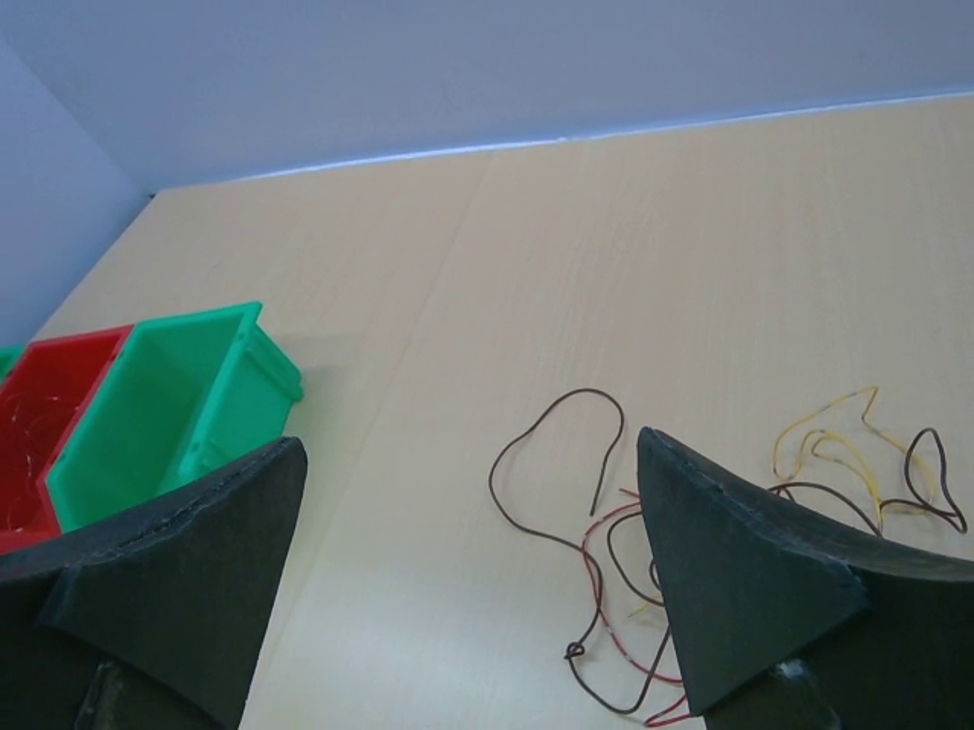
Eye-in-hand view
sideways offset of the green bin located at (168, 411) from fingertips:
25.6 cm to the left
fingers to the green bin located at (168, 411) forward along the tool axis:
20.7 cm
